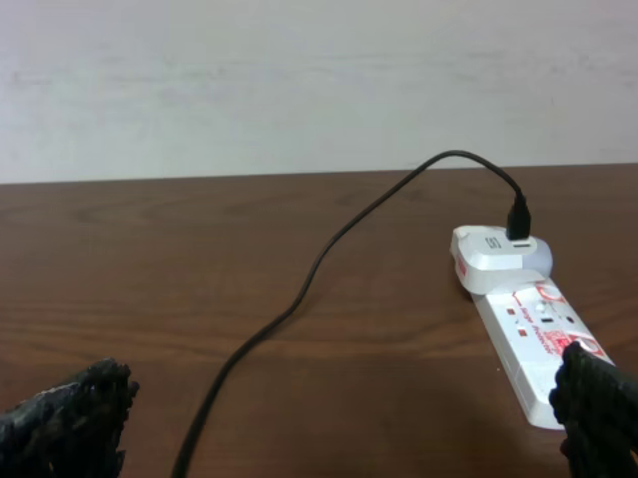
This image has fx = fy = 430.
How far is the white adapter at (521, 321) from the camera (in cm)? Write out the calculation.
Physical size: about 6.6 cm
Edges: (490, 337), (565, 301)
Apparent size = sqrt((565 - 490)^2 + (337 - 301)^2) = 83 px
Depth = focal length * physical size / apparent size = 430 * 6.6 / 83 = 34.2 cm
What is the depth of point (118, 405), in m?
0.094
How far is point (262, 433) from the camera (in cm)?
27.2
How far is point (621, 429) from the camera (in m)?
0.069
